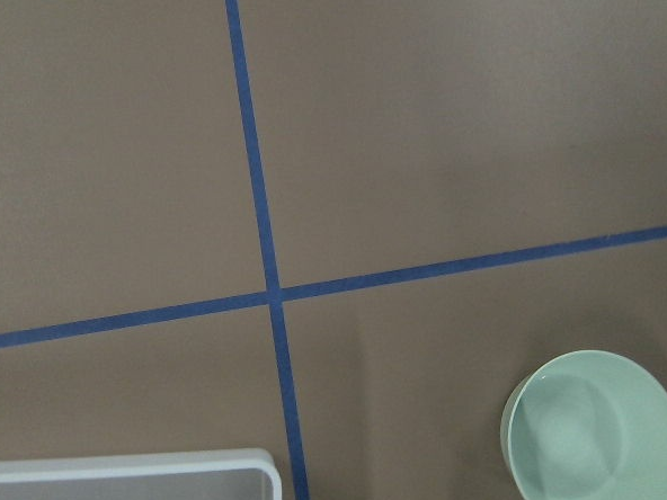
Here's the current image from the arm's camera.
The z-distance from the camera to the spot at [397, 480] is 36.5cm.
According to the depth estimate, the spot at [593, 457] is 37.5cm from the camera.
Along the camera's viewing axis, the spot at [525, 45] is 44.3cm out.
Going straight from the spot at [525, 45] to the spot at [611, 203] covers 14.9cm.
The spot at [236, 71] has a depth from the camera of 42.2cm.
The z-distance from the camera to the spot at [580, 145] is 42.7cm.
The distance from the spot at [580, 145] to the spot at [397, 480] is 29.8cm.
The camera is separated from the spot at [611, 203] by 41.9cm.
